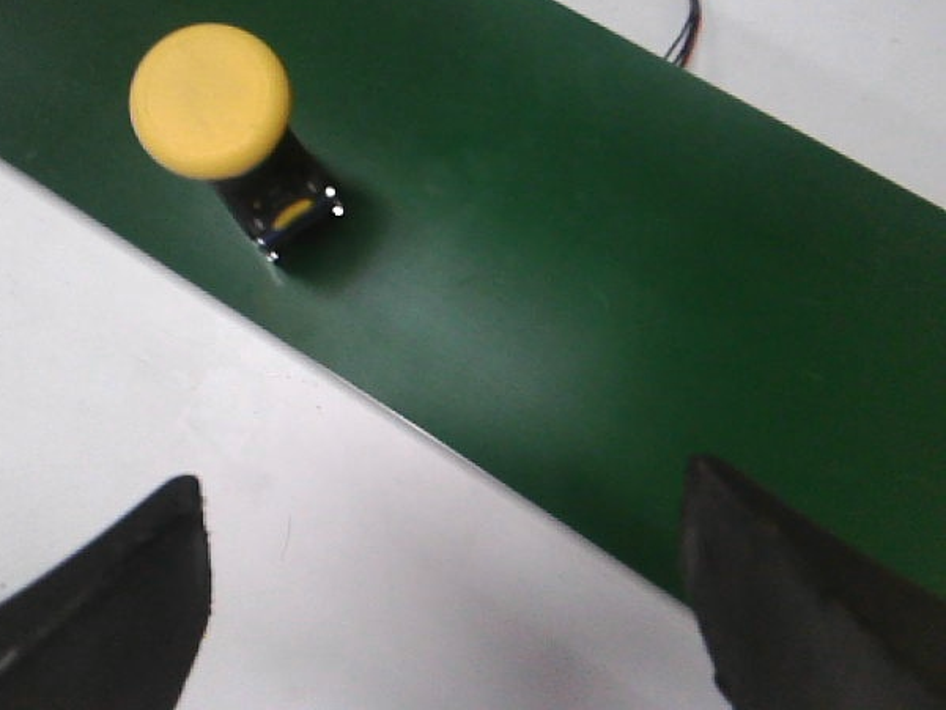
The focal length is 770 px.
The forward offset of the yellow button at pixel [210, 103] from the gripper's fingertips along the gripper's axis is 8.1cm.
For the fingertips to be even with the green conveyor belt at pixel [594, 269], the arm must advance 13.9cm.
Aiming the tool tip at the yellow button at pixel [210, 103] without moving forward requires 5.4cm to the left and 5.4cm up.
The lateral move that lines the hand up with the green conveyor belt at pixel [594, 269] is 4.6cm to the right.
